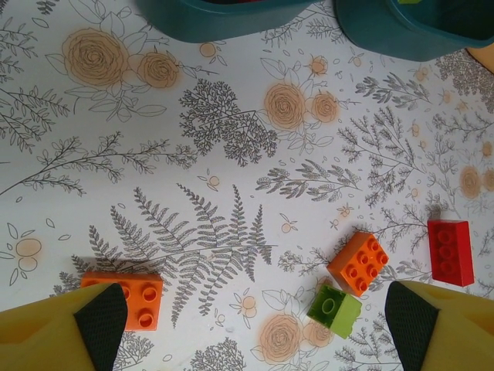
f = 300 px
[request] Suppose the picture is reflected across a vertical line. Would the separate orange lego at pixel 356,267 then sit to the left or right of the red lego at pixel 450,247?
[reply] Right.
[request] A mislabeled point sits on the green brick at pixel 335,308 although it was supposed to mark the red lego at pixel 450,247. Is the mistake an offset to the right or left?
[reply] Left.
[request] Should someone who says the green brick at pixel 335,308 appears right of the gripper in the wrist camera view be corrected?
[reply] No.
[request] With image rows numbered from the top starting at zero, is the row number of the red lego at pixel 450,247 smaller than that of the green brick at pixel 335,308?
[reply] Yes.
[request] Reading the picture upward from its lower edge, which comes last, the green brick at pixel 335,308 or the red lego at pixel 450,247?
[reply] The red lego.
